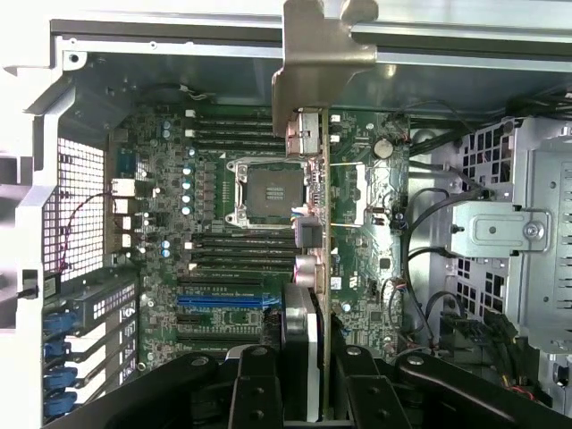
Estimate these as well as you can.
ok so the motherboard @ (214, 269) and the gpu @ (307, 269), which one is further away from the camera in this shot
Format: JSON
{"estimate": "motherboard"}

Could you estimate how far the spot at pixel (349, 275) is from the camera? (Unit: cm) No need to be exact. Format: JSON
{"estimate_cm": 38}

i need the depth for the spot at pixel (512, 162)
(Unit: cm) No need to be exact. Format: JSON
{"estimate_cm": 30}

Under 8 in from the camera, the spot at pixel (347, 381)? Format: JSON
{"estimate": true}

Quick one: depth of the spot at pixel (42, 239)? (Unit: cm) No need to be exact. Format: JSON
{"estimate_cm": 22}

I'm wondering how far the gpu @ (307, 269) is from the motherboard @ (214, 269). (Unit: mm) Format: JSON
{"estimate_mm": 245}

